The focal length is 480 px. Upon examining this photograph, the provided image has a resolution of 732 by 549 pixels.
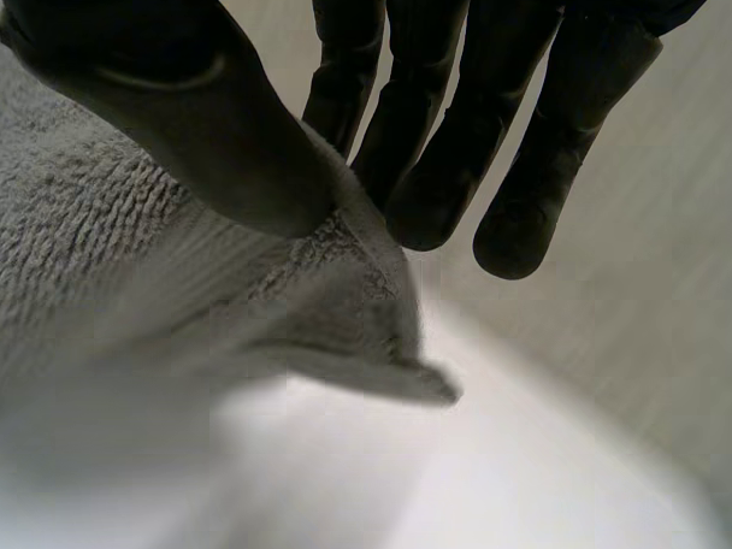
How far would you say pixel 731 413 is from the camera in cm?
57.9

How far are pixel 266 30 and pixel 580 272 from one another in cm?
60.0

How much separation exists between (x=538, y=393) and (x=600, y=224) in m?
0.24

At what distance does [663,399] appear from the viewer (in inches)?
23.92

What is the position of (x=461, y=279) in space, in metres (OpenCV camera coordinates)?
(0.139, 0.008, 0.693)

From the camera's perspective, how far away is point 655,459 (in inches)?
24.57

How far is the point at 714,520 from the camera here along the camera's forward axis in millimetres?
593

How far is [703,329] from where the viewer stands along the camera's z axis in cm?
57.5

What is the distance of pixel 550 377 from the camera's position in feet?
2.18

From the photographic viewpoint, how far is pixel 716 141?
1.765 feet

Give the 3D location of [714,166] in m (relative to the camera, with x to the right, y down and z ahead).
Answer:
(0.398, -0.123, 0.543)

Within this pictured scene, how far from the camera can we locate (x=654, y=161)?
56.7cm

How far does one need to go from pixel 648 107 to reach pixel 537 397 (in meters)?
0.39

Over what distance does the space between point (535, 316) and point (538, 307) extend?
0.043ft

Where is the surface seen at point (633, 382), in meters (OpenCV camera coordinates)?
(0.350, 0.141, 0.619)

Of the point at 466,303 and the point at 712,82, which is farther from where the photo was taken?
the point at 466,303

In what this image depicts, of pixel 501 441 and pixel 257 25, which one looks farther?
pixel 257 25

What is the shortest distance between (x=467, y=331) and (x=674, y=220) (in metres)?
0.29

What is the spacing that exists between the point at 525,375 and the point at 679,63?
1.386ft

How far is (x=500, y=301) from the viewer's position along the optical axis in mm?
675
